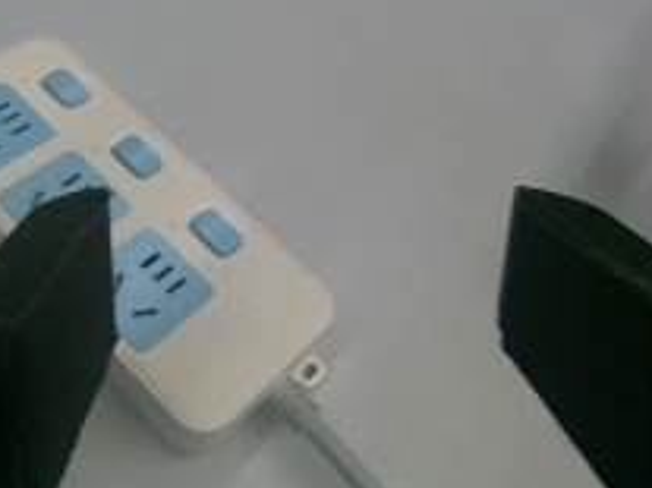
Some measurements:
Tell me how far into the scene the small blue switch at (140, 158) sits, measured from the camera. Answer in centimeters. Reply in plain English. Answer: The small blue switch at (140, 158) sits about 24.3 cm away.
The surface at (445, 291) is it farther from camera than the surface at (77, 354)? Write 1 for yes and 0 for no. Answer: 1
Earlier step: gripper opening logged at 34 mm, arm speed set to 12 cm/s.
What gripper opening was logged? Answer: 34 mm
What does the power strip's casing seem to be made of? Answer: It seems to be made of hard plastic.
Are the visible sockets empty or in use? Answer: empty
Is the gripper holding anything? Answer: no, nothing
